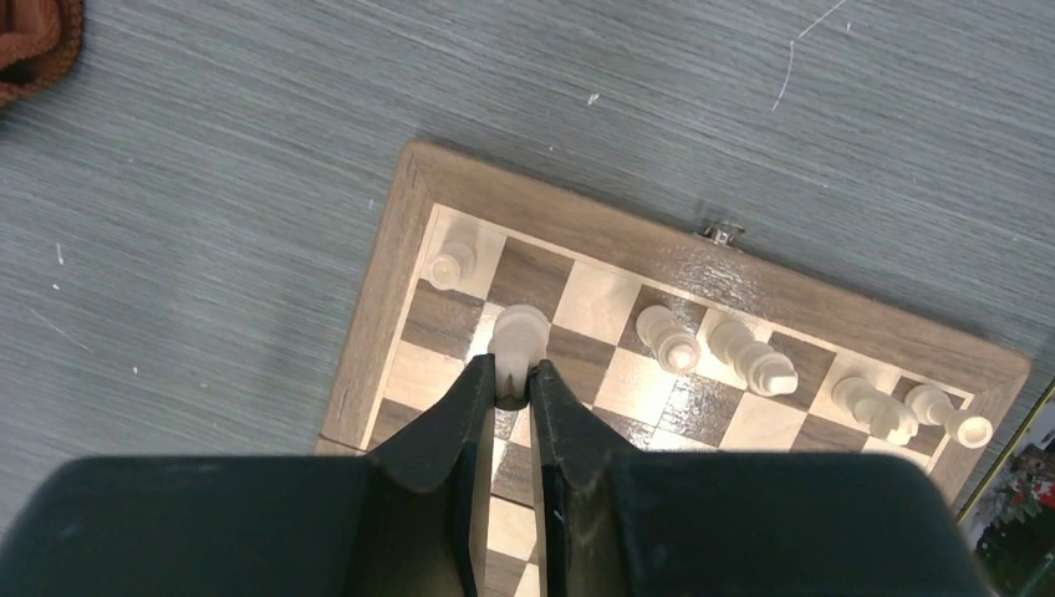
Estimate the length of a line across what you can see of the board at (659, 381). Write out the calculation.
Real span ≈ 28.6 cm
Edge pixels: (361, 294), (967, 472)
Apparent span = √((967 - 361)² + (472 - 294)²) = 632 px
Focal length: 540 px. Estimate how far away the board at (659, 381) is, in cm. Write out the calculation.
Depth = focal length · real span / apparent span = 540 · 28.6 / 632 = 24.4 cm
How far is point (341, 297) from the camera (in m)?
0.27
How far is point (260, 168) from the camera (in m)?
0.25
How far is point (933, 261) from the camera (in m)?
0.25
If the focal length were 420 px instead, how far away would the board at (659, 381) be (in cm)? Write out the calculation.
Depth = focal length · real span / apparent span = 420 · 28.6 / 632 = 19.0 cm
